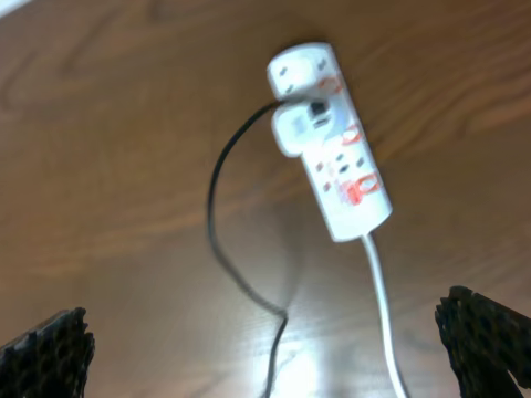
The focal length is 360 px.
The gap between the jaw tips and the white adapter at column 318, row 132 is about 27 cm.
